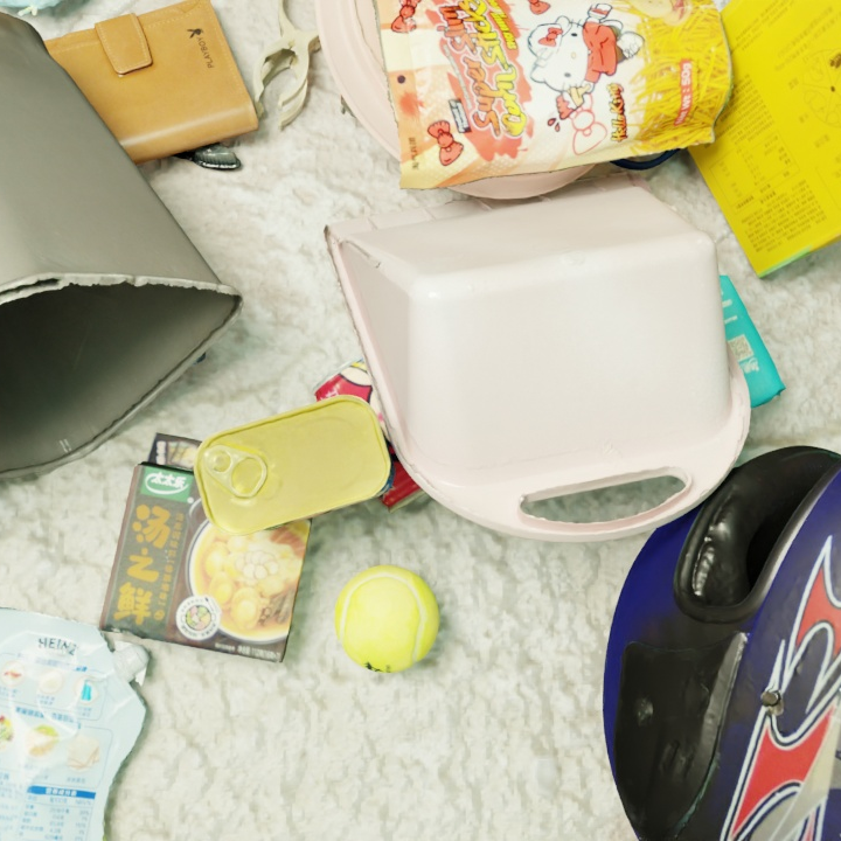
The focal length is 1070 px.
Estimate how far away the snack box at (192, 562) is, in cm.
66.8
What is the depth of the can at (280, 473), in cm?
60.2
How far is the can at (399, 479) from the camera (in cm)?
67.6
